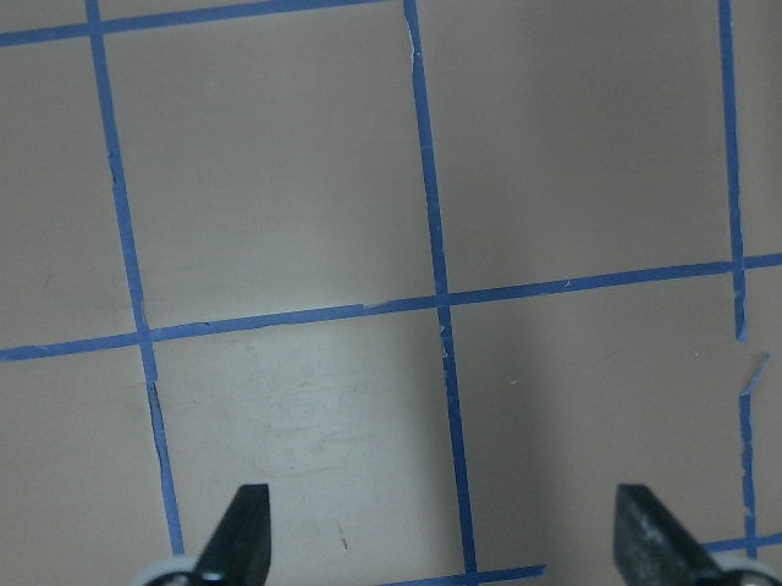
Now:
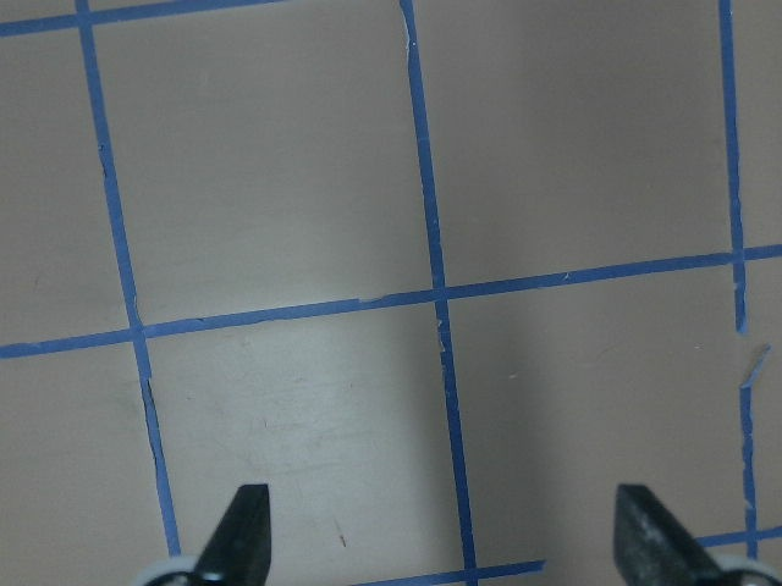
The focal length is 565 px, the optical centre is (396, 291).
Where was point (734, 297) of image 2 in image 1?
[734, 305]
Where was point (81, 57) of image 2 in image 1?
[92, 66]
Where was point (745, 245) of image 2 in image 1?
[745, 254]
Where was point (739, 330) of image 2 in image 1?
[739, 338]
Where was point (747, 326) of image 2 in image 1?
[746, 334]
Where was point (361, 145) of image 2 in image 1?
[365, 153]
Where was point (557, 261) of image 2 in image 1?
[559, 269]
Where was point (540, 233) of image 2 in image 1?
[542, 241]
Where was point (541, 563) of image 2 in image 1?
[542, 568]
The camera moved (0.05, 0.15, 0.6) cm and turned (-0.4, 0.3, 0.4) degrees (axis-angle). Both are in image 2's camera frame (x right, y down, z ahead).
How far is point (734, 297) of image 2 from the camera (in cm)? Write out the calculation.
In image 1: (734, 305)
Lens distortion: small
Without the rotation = (734, 305) rotated by (0.4, -0.3, -0.4) degrees = (730, 299)
Parallax in x = 730 - 734 = -4 px, too small to triangulate
Depth ≈ 46.0 cm
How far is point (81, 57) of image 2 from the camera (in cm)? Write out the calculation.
In image 1: (92, 66)
Lens distortion: small
Without the rotation = (92, 66) rotated by (0.4, -0.3, -0.4) degrees = (86, 63)
Parallax in y = 63 - 57 = 6 px, too small to triangulate
Depth ≈ 42.6 cm
